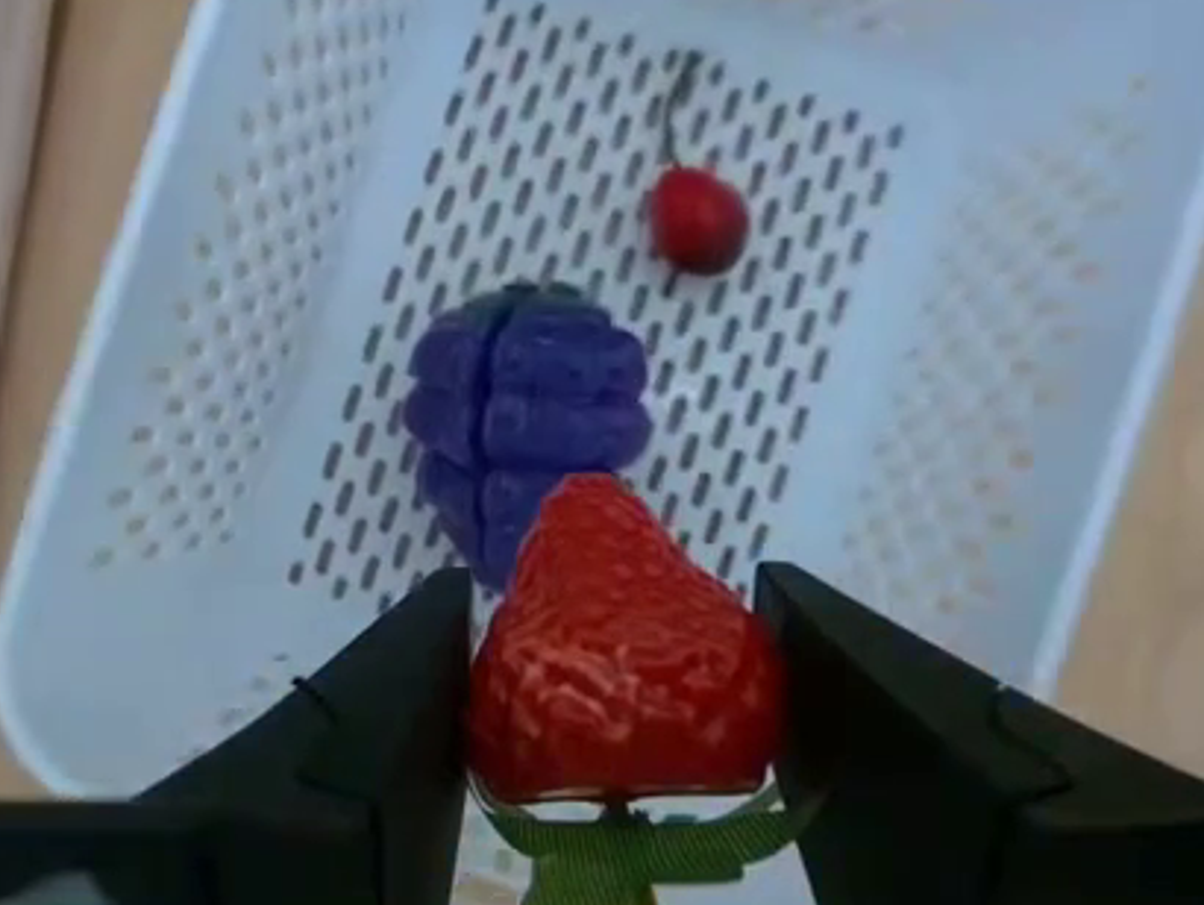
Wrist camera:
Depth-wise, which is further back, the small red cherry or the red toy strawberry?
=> The small red cherry
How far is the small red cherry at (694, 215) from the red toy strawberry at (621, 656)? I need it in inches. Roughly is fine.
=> 6 in
